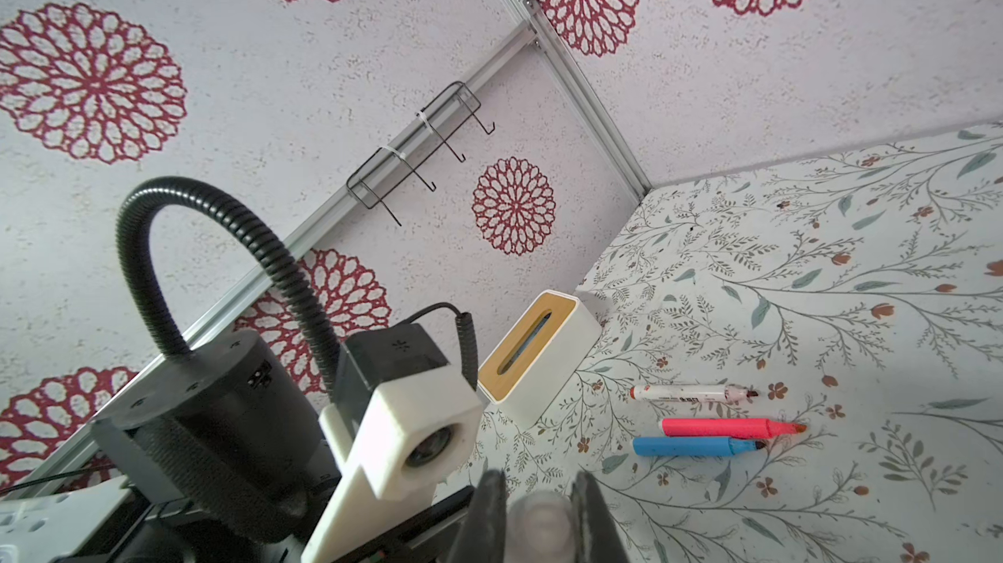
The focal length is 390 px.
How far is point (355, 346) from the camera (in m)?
0.13
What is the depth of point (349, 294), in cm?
60.4
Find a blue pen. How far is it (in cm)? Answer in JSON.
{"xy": [648, 446], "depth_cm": 37.0}
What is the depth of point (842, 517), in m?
0.25
